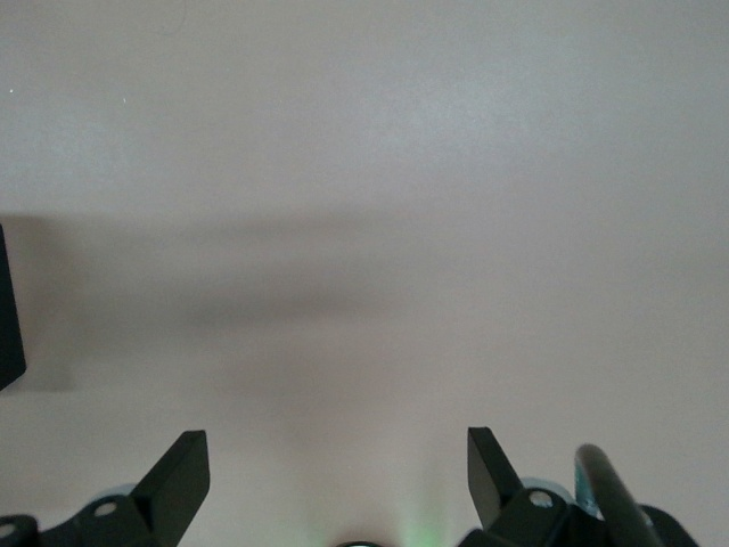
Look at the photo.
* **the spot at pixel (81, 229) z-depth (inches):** 22.7
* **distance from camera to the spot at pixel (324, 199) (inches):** 21.9
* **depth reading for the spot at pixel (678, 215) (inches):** 21.5
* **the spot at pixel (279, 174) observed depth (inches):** 21.7
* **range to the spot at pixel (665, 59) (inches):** 19.8
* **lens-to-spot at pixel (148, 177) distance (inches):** 21.9
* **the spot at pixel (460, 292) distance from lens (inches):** 22.8
